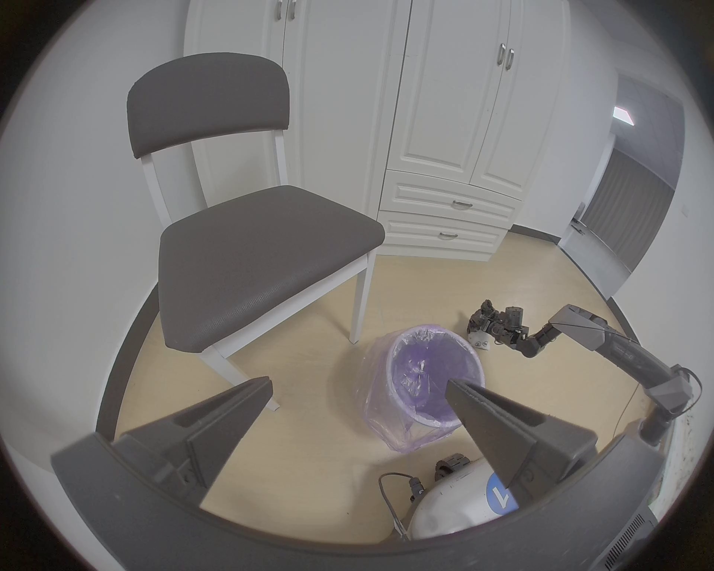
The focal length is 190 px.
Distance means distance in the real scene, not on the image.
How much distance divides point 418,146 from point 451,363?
767 mm

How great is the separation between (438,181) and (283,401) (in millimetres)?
1001

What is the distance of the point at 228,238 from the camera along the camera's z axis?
28.4cm

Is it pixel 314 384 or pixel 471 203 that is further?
pixel 471 203

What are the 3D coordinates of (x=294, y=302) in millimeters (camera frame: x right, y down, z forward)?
(-96, 25, 291)

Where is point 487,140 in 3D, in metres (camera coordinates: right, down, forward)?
(0.552, -0.618, 0.590)

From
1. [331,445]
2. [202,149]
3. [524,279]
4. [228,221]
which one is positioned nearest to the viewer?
[228,221]

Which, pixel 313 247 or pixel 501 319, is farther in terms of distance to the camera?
pixel 501 319

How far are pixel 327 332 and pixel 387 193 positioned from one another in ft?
2.029

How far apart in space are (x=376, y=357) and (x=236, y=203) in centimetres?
48.2

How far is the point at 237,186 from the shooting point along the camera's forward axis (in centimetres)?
67.0

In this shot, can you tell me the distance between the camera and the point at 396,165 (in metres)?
0.685

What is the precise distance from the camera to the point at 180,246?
0.862 ft

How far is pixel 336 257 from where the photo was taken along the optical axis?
0.282 meters

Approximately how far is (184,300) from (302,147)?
680mm

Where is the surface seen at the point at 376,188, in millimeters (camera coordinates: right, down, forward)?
(84, -413, 751)

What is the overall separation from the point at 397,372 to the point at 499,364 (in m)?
0.541

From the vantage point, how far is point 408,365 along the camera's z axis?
44.1 centimetres

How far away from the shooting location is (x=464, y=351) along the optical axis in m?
0.413

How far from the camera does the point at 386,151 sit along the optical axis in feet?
2.100

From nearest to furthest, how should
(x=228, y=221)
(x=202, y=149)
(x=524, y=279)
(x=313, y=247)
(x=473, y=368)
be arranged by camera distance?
(x=313, y=247) < (x=228, y=221) < (x=473, y=368) < (x=202, y=149) < (x=524, y=279)

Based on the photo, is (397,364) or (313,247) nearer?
(313,247)

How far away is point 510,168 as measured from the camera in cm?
67.0
